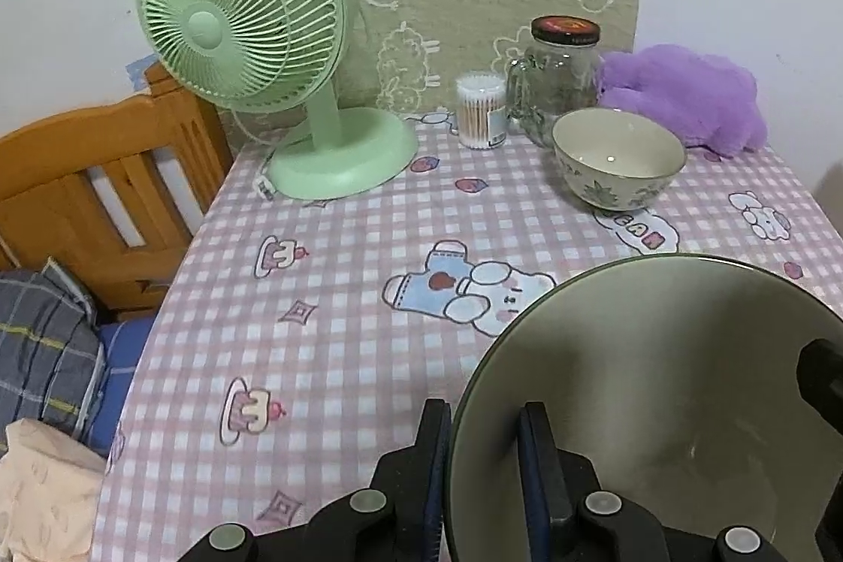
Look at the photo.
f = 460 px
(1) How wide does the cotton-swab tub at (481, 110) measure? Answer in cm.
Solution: I'd estimate 5.3 centimeters.
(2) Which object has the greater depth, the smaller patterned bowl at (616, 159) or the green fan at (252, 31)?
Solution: the smaller patterned bowl
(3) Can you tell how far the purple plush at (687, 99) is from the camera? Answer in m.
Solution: Approximately 0.453 meters.
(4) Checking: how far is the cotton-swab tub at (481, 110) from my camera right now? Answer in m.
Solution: It's roughly 0.452 meters from the lens.
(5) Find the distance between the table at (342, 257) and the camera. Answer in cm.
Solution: Around 38.4 centimeters.
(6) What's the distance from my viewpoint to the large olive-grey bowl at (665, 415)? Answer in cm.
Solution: Approximately 14.1 centimeters.
